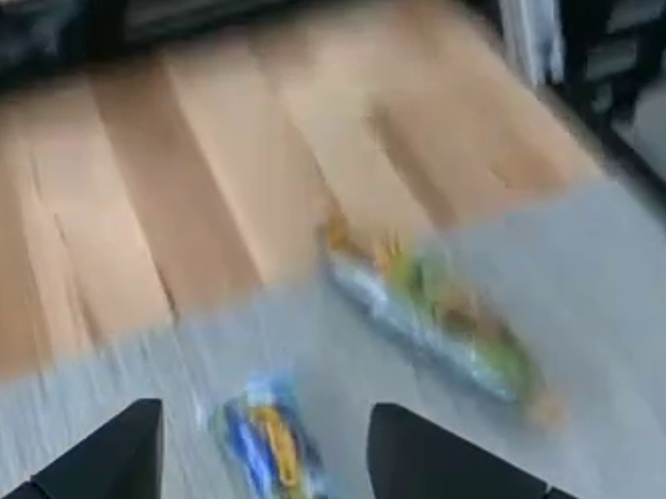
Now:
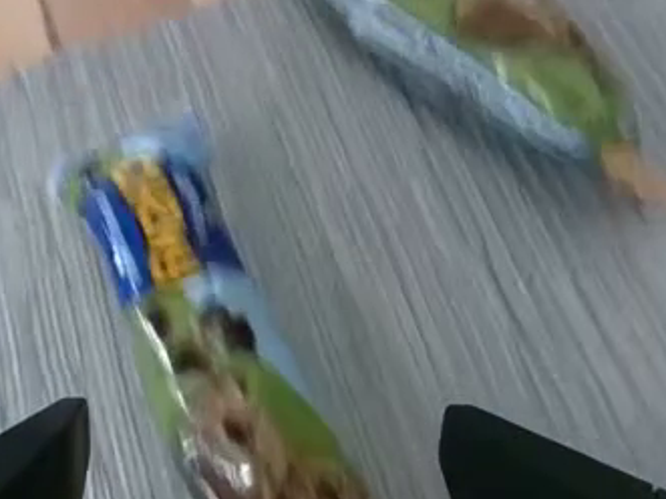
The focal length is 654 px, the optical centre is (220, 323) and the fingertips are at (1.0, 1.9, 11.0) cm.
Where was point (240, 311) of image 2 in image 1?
out of view
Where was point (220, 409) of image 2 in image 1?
out of view
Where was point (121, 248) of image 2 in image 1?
[259, 463]
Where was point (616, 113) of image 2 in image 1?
[532, 379]
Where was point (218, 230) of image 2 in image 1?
[311, 446]
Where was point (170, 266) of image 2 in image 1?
[292, 475]
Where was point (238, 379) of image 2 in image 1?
out of view
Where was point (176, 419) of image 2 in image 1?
out of view
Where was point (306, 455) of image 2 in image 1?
out of view
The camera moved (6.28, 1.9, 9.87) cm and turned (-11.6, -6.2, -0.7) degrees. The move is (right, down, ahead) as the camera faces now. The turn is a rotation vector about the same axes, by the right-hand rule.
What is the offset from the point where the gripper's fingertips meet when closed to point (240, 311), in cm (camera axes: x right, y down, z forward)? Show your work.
In image 1: out of view, so can't triangulate
Depth by eye ~ 14.2 cm
Right of the camera = (x - centre x) * depth / focal length = (240 - 220) * 14.2 / 654 = 0.4 cm
Down from the camera = (y - centre y) * depth / focal length = (311 - 323) * 14.2 / 654 = -0.3 cm
Offset = (right, down, depth) - fingertips = (0.4, -0.3, 14.2) - (1.0, 1.9, 11.0) = (-0.6, -2.2, 3.2) cm
Between the fingers? no
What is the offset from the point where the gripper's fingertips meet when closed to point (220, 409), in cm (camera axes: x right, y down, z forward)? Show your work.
In image 1: out of view, so can't triangulate
Depth by eye ~ 13.5 cm
Right of the camera = (x - centre x) * depth / focal length = (220 - 220) * 13.5 / 654 = 0.0 cm
Down from the camera = (y - centre y) * depth / focal length = (409 - 323) * 13.5 / 654 = 1.8 cm
Offset = (right, down, depth) - fingertips = (0.0, 1.8, 13.5) - (1.0, 1.9, 11.0) = (-1.0, -0.1, 2.5) cm
Between the fingers? no
